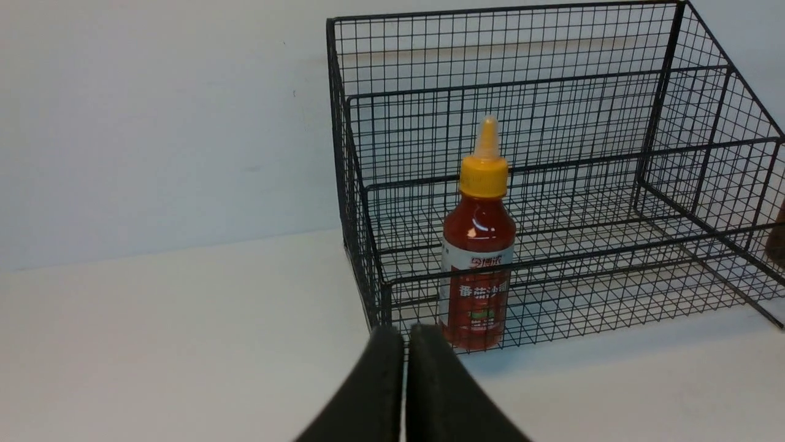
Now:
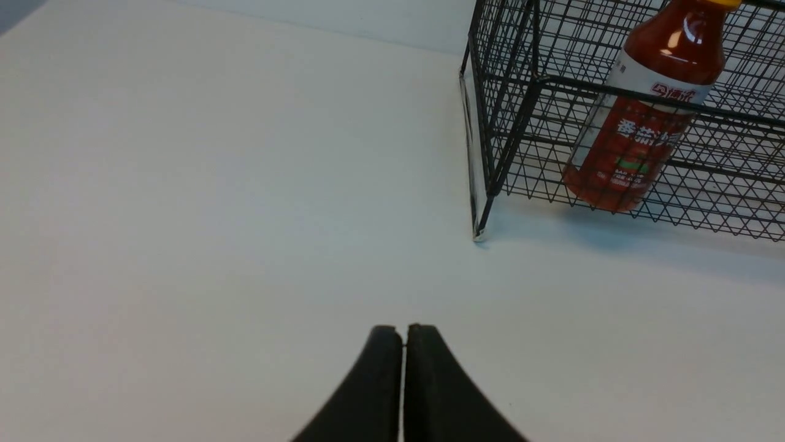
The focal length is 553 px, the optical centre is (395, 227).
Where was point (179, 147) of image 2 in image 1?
[115, 408]
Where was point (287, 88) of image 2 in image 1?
[200, 312]
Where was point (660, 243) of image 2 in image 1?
[537, 351]
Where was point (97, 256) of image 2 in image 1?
out of view
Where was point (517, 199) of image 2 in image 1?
hidden
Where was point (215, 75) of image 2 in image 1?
[133, 322]
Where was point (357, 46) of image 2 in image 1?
[252, 248]
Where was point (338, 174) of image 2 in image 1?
[260, 382]
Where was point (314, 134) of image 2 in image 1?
[232, 350]
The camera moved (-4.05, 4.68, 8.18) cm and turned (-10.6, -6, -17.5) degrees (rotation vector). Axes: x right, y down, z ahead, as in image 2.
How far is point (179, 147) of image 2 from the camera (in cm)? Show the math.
In image 1: (115, 408)
Lens distortion: small
With the camera's turn undone = (115, 408) rotated by (10.6, 6, 17.5) degrees = (167, 220)
Disparity in y = 220 − 147 = 73 px
Pixels from centre = 220 − 227 = -7 px
Depth = (focal length × move down − pixels from centre × move ahead) / disparity = (553 × 4.68 − (-7) × 8.18) / 73 = (2588.04 − (-57.26)) / 73 = 2645.3 / 73 = 36.2 cm
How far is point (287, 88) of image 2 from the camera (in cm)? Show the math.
In image 1: (200, 312)
Lens distortion: small
With the camera's turn undone = (200, 312) rotated by (10.6, 6, 17.5) degrees = (262, 158)
Disparity in y = 158 − 88 = 70 px
Pixels from centre = 158 − 227 = -69 px
Depth = (focal length × move down − pixels from centre × move ahead) / disparity = (553 × 4.68 − (-69) × 8.18) / 70 = (2588.04 − (-564.42)) / 70 = 3152.46 / 70 = 45.0 cm
